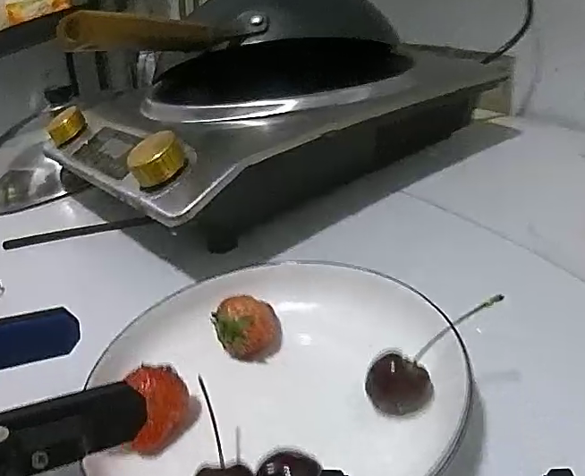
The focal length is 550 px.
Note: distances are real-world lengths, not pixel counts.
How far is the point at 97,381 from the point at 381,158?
1.085ft

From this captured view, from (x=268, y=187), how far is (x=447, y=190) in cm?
16.4

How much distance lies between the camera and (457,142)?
572mm

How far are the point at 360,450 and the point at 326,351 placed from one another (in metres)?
0.070

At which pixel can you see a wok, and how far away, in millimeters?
(318, 19), 555 millimeters

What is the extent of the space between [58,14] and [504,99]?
0.879 m

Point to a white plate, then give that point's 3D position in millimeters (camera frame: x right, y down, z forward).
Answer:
[319,291], at (16, 30, 313)

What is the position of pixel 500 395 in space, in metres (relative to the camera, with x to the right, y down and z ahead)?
(0.103, 0.079, 0.253)

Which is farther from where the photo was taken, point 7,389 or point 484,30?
point 484,30

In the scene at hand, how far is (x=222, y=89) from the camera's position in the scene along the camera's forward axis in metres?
0.484

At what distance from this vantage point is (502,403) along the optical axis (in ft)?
0.816

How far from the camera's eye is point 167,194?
360mm

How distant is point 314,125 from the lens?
39.9 centimetres

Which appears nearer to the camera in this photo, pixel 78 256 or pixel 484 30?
pixel 78 256

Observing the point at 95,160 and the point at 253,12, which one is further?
the point at 253,12

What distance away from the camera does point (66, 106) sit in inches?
26.62

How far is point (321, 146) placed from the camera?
0.414 meters

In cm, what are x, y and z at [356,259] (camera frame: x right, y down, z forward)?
(4.5, 1.5, 38.6)

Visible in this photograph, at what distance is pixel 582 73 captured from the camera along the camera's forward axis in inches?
22.56

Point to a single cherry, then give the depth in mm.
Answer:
(400,382), 239 mm
